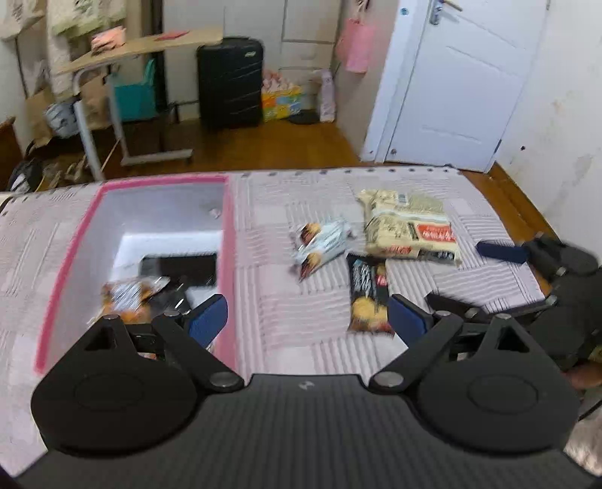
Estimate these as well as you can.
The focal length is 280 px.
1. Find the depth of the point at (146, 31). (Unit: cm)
117.6 cm
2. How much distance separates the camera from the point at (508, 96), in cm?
118.3 cm
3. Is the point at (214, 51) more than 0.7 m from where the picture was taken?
yep
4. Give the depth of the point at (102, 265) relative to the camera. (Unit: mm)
337 mm
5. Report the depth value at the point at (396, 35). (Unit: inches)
37.6 in
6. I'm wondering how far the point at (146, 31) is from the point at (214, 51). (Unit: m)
0.599 m
